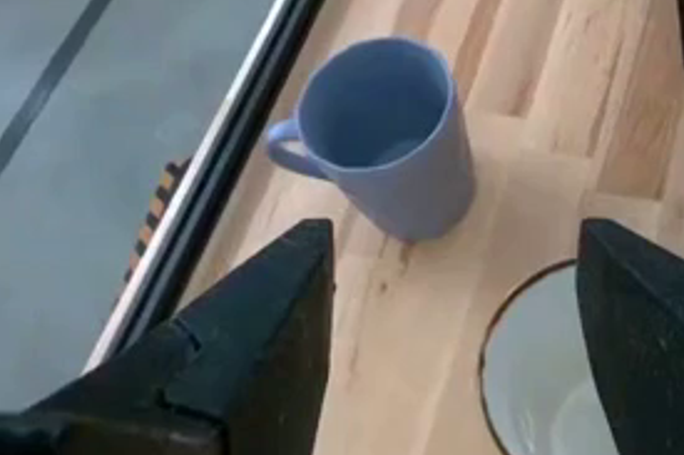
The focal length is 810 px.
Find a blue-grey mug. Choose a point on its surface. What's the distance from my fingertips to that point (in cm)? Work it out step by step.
Where the fingertips would meet: pixel (468, 257), depth ≈ 11.0 cm
Blue-grey mug: pixel (374, 125), depth ≈ 47.6 cm
Ahead = object depth - fingertip depth = 47.6 - 11.0 = 36.6 cm
Right of the fingertips ≈ -2.1 cm
Down from the fingertips ≈ -1.4 cm
Distance = √(ahead² + right² + down²) = √(36.6² + (-2.1)² + (-1.4)²) = 36.7 cm
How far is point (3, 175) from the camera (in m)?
1.93
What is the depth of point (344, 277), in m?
0.49
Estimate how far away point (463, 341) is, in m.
0.45
